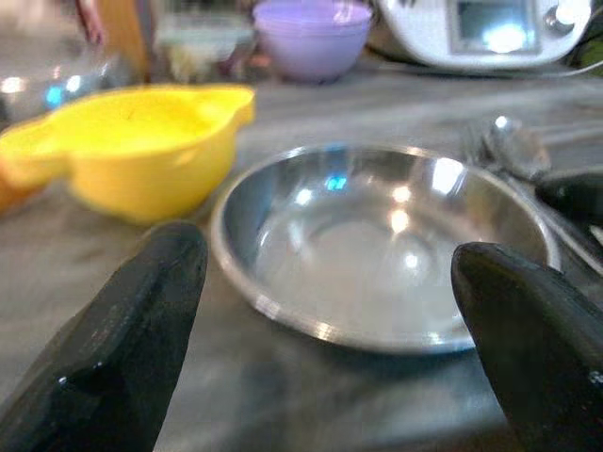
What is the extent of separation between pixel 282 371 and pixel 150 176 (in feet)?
0.364

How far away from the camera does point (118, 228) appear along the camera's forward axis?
221 millimetres

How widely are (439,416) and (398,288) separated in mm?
64

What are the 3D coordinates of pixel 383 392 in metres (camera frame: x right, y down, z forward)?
(0.029, 0.064, 0.145)

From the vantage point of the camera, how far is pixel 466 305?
95 millimetres

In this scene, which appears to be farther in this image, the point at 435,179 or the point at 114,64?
the point at 114,64

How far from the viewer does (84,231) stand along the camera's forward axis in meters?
0.219

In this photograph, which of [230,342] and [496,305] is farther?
[230,342]

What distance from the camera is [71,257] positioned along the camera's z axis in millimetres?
202

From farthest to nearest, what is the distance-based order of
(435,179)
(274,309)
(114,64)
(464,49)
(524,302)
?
(464,49) > (114,64) > (435,179) > (274,309) > (524,302)

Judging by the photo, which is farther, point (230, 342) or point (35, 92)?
point (35, 92)

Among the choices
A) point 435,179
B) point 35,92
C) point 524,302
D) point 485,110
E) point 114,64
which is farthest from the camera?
point 485,110

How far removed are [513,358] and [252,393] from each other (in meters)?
0.098

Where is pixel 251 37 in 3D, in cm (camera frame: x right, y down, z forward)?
(-6.4, -21.3, 43.3)

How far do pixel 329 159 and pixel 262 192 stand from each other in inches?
2.10

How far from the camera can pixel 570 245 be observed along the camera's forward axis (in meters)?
0.216

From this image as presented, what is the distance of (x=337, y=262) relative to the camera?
0.204 m

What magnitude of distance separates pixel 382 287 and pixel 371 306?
15 mm

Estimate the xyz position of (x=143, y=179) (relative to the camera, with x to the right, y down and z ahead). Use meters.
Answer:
(-0.080, -0.022, 0.186)

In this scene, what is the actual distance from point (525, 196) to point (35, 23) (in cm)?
44.8

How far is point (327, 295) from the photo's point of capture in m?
0.183

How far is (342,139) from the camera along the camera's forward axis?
0.332m

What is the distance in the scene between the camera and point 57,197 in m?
0.244
